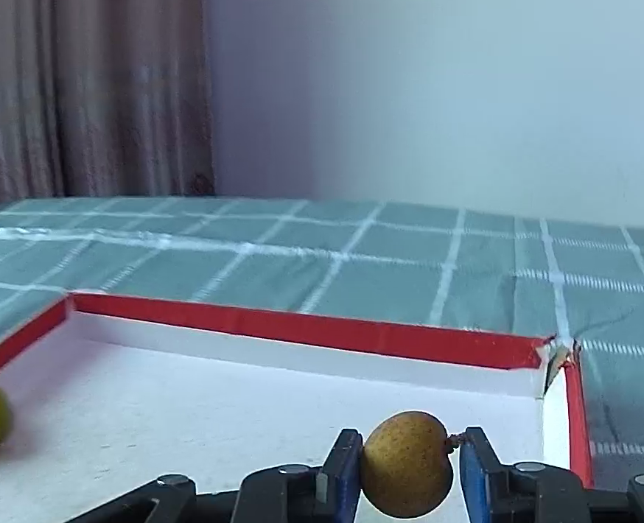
Q1. I'd like the distance from the camera to pixel column 481, row 106. Report lengths in mm.
A1. 1031

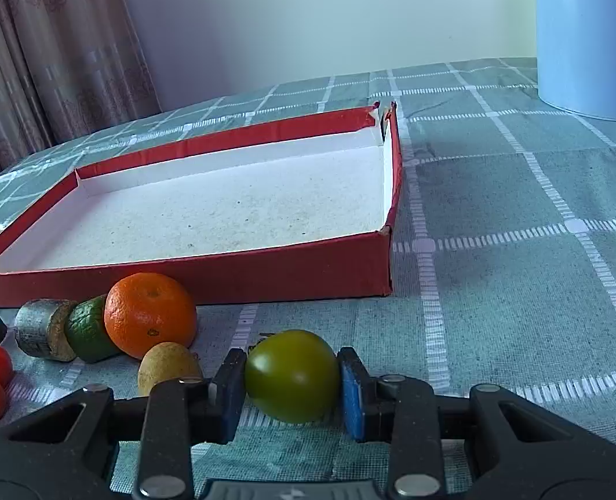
Q2. I'd like the distance from the camera to pixel column 223, row 68. Report lengths in mm.
A2. 1254

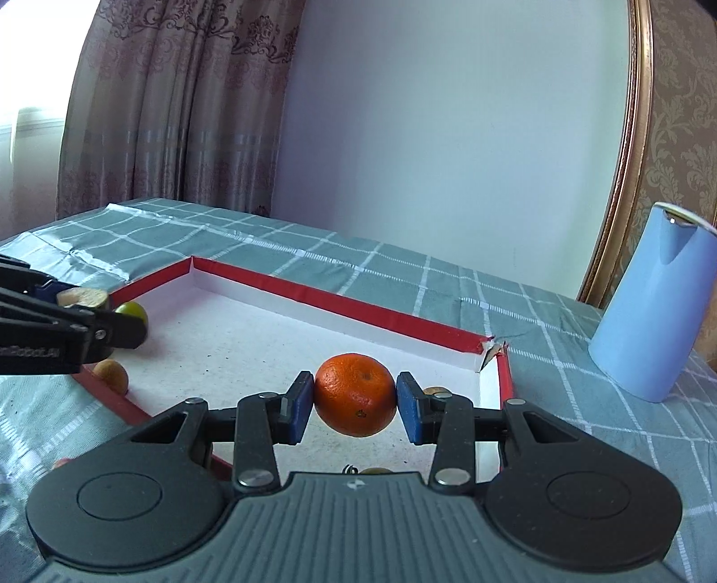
Q3. I'd like the distance from the camera to pixel column 332, row 191. Report lengths in mm.
A3. 1233

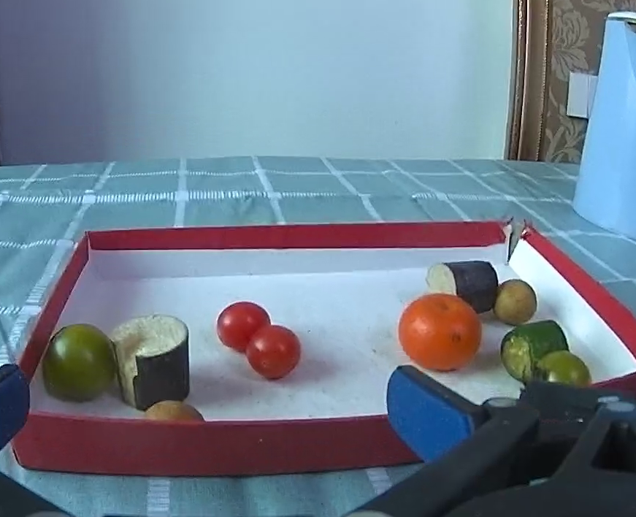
Q4. I'd like the distance from the camera to pixel column 465, row 341. Report lengths in mm.
A4. 278

